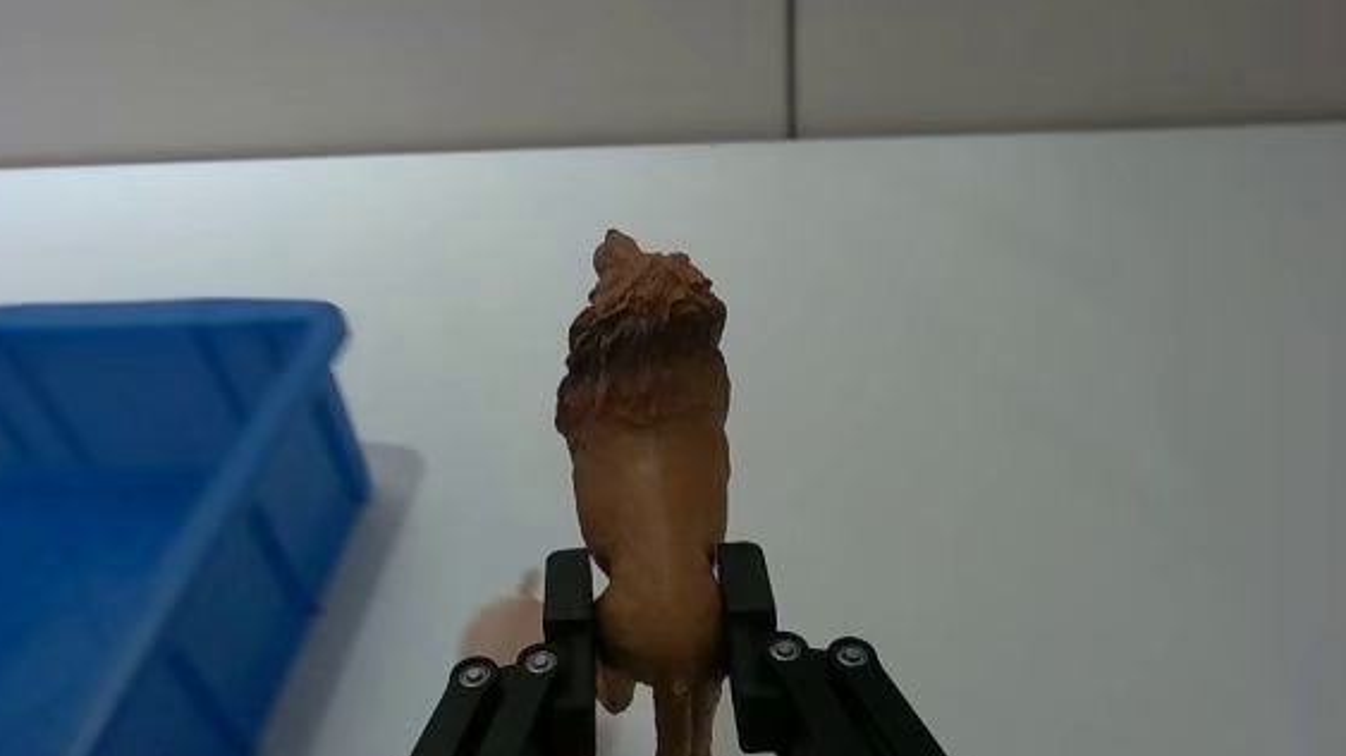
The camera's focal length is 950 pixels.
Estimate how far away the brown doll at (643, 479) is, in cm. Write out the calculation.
True size ~ 7.3 cm
Edge pixels: (643, 250), (643, 685)
Apparent size = 685 - 250 = 435 px
Distance from the camera = focal length * true size / apparent size = 950 * 7.3 / 435 = 15.9 cm
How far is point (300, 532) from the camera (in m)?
0.285
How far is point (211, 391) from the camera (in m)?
0.326
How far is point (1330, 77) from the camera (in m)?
0.452
